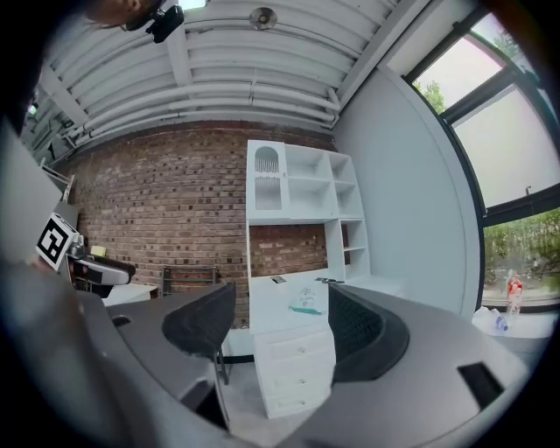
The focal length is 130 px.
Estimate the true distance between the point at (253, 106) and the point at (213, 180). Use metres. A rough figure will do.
0.94 metres
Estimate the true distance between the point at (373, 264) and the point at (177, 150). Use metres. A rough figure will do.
2.30 metres
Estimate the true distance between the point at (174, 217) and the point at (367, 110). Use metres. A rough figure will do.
2.25 metres
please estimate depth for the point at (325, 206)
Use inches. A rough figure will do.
46 inches
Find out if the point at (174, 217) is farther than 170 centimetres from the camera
no
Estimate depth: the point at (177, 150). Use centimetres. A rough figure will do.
112 centimetres
